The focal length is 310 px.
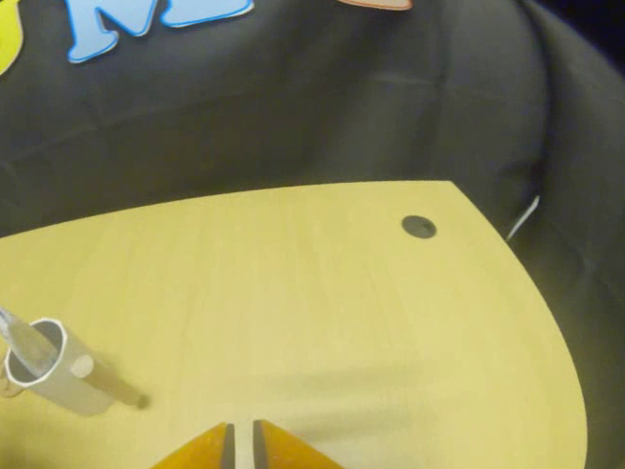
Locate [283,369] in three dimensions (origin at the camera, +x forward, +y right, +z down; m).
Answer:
(0.272, -0.024, 0.149)

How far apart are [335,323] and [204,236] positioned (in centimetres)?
25.5

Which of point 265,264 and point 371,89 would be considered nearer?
point 265,264

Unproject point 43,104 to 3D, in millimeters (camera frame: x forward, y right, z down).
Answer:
(377, -484, -330)

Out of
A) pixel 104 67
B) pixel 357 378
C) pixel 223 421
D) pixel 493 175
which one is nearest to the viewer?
pixel 223 421

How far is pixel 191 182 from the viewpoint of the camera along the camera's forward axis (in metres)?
0.563

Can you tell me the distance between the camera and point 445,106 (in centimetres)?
53.5

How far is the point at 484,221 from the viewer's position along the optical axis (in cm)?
47.8

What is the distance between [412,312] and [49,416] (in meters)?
0.445

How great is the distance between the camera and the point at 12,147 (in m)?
0.402

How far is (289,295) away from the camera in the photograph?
1.158 ft

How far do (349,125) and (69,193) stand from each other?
60.3 cm

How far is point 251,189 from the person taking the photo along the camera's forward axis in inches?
23.65

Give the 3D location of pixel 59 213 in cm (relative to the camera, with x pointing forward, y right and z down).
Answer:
(53.3, -56.8, -8.3)

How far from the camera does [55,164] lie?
1.514 ft

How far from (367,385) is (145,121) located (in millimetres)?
569

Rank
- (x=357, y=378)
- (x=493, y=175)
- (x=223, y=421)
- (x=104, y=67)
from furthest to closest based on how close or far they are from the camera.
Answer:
(x=493, y=175) → (x=104, y=67) → (x=357, y=378) → (x=223, y=421)

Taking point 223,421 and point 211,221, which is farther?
point 211,221

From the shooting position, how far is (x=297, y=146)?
56.4 centimetres

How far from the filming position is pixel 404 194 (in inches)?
21.46

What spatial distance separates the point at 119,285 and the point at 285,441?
36.8 cm

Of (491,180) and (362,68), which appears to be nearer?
(362,68)

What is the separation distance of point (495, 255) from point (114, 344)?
1.770 feet
